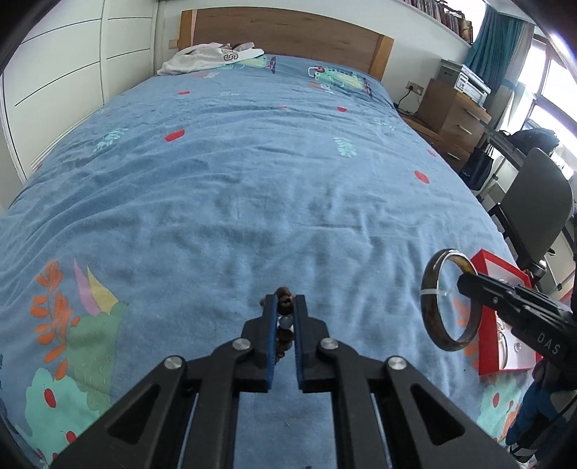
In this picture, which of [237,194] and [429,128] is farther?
[429,128]

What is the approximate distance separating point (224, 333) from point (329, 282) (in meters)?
0.116

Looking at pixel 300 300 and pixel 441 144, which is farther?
pixel 441 144

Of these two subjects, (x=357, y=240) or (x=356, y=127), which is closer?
(x=357, y=240)

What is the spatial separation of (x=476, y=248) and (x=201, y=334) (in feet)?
1.566

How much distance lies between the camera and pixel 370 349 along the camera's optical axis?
0.610 feet

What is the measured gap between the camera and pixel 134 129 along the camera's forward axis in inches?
14.36

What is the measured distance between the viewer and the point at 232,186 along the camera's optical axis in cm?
28.3

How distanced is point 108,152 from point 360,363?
1.607 ft

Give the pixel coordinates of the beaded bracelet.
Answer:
(284, 318)

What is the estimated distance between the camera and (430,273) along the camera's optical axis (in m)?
0.117

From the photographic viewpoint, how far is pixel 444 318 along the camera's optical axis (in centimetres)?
21.1

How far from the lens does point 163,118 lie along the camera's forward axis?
404 mm

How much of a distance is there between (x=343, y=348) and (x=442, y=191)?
1.696 feet

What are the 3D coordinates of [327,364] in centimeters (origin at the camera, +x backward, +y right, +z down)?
(-7.2, 1.5, 4.5)

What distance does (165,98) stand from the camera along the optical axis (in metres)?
0.519

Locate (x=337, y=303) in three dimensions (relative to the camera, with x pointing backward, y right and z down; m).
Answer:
(-0.211, 0.052, 0.060)

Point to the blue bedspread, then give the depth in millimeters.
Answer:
[252,188], 286 millimeters

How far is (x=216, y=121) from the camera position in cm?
40.6
